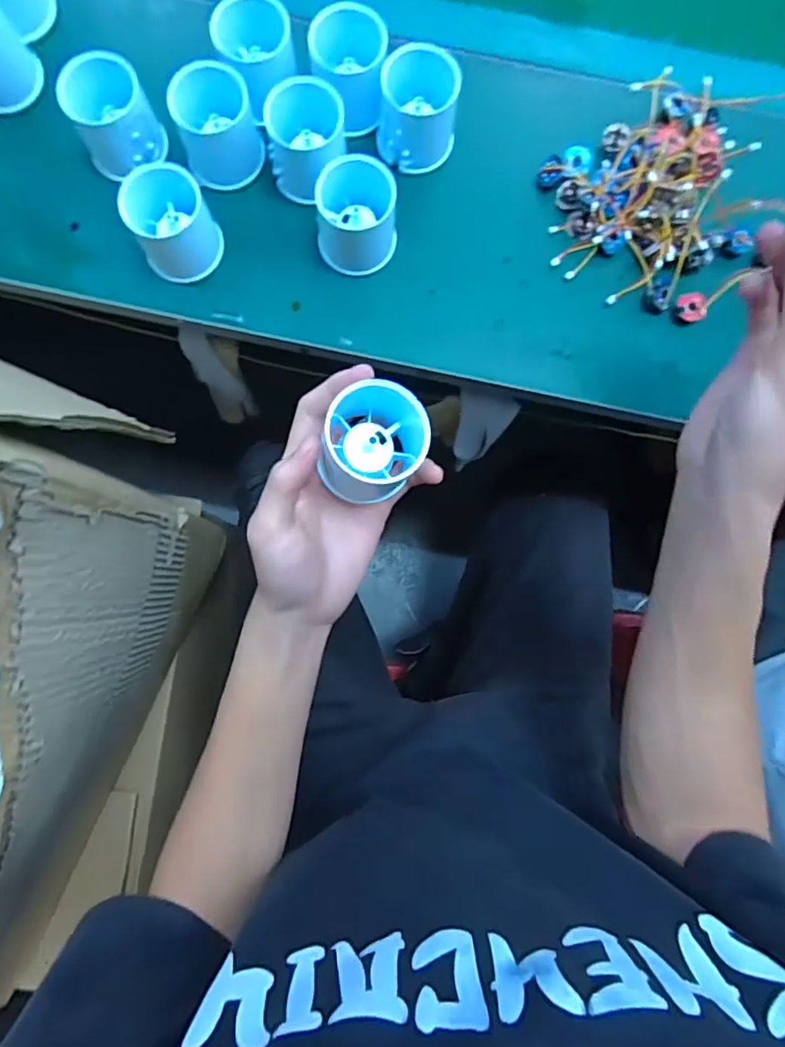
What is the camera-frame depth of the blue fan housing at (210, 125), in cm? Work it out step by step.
Edges: (194, 61), (240, 189)
Physical span across the line of sight ≈ 9.6 cm
Span in pixels = sqrt((240 - 194)^2 + (189 - 61)^2) = 136 px
Focal length ≈ 550 px
Distance = focal length * physical span / span in pixels = 550 * 9.6 / 136 = 38.8 cm
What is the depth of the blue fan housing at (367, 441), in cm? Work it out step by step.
Edges: (372, 378), (372, 504)
Physical span across the line of sight ≈ 6.8 cm
Span in pixels = 504 - 378 = 126 px
Distance = focal length * physical span / span in pixels = 550 * 6.8 / 126 = 29.7 cm
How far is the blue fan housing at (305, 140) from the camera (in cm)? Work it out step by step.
Edges: (297, 76), (312, 204)
Physical span across the line of sight ≈ 9.1 cm
Span in pixels = sqrt((312 - 297)^2 + (204 - 76)^2) = 129 px
Distance = focal length * physical span / span in pixels = 550 * 9.1 / 129 = 38.8 cm
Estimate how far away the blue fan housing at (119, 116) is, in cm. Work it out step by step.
Edges: (77, 55), (136, 168)
Physical span across the line of sight ≈ 8.9 cm
Span in pixels = sqrt((136 - 77)^2 + (168 - 55)^2) = 127 px
Distance = focal length * physical span / span in pixels = 550 * 8.9 / 127 = 38.5 cm
